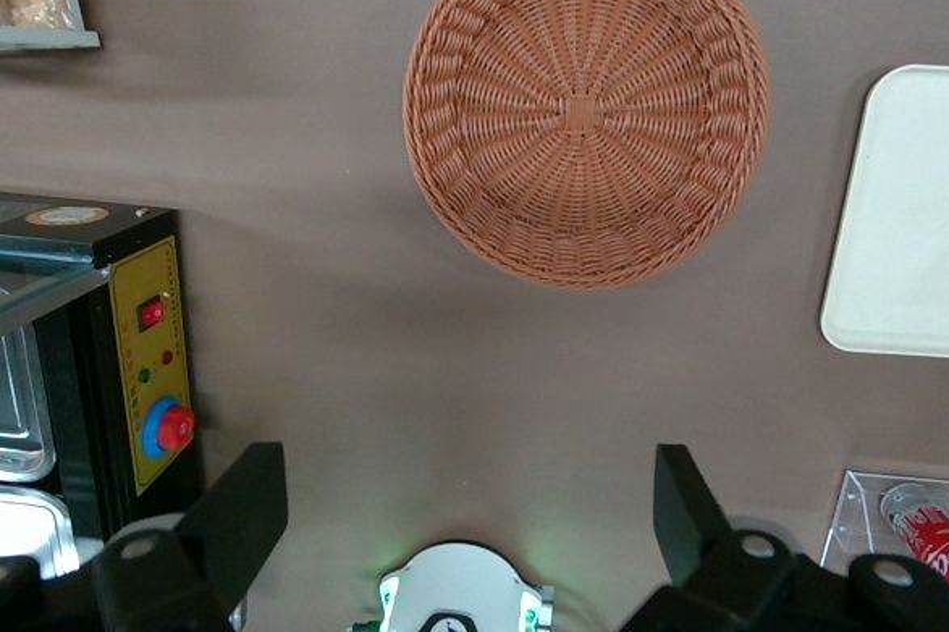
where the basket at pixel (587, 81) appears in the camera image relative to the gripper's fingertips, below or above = above
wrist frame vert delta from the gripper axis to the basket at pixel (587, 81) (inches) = 5.3 up
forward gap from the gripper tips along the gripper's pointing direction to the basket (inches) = 15.9
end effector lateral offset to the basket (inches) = 2.8 to the right
